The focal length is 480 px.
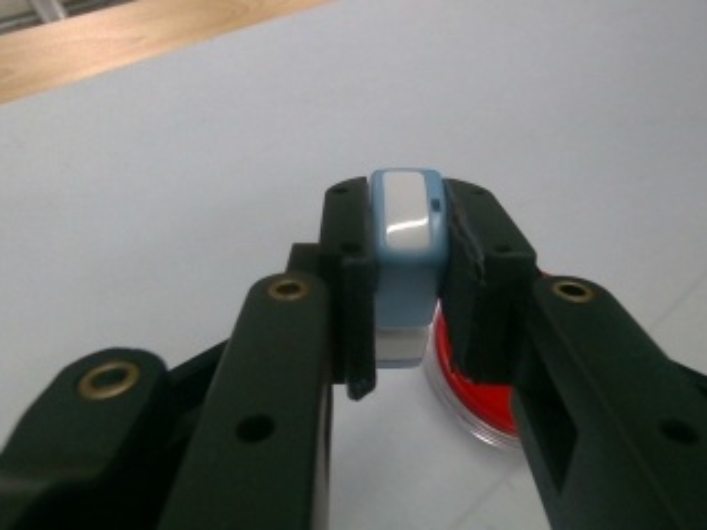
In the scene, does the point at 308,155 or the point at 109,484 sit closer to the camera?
the point at 109,484

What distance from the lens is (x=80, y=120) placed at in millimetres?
257

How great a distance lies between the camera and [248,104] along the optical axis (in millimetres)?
277

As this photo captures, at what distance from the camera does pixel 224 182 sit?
0.243 meters

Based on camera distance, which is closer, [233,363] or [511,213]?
[233,363]

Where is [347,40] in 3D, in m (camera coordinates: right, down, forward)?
(-0.004, -0.151, 0.322)

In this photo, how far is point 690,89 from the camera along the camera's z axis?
330 millimetres

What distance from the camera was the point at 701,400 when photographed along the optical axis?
0.055m

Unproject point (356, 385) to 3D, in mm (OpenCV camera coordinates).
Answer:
(1, 23, 92)

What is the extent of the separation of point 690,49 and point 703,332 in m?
0.262

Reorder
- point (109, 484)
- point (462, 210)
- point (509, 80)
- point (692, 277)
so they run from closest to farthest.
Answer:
point (109, 484)
point (462, 210)
point (692, 277)
point (509, 80)

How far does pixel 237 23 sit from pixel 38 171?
0.626 feet

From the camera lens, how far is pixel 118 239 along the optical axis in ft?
0.717

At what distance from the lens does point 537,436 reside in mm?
76

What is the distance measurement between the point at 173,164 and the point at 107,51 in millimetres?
142

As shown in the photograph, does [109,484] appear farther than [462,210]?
No

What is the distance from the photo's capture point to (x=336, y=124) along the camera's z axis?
274mm

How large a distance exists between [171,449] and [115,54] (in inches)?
13.24

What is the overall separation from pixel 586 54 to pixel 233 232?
29.1 cm

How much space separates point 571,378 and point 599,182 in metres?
0.242

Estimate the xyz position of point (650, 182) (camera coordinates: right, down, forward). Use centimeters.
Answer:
(17.4, -4.8, 27.2)

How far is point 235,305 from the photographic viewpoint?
20.6 centimetres

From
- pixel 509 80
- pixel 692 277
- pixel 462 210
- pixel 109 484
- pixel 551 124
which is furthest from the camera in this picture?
pixel 509 80
